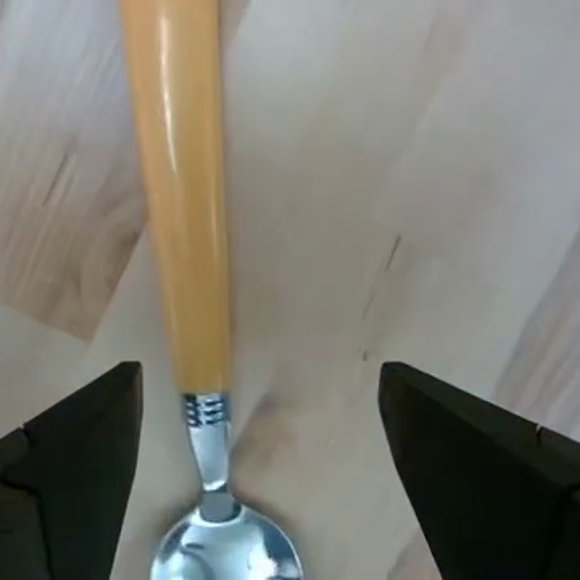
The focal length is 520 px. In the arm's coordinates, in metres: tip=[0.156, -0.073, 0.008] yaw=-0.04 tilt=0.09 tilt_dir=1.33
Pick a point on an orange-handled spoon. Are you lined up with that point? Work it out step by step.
Orange-handled spoon: pixel (176, 192)
Spot straight below the gripper: (255, 353)
Gap right in the image ≈ -0.018 m
Gap up in the image ≈ 0.039 m
Image right, in the arm's axes = (cos(yaw), sin(yaw)) = (cos(-0.04), sin(-0.04)) = (0.999, -0.040)
Image up, in the arm's axes = (-sin(yaw), cos(yaw)) = (0.040, 0.999)
Move = gap right * image right + gap up * image up = -0.018 * (0.999, -0.040) + 0.039 * (0.040, 0.999) = (-0.016, 0.040) m
Target = tip + move = (0.156, -0.073) + (-0.016, 0.040) = (0.140, -0.033) m
Distance to move = sqrt((-0.016)^2 + 0.040^2) = 0.043 m
Lined up (within 0.02 m)? 0.043 >= 0.02, so no
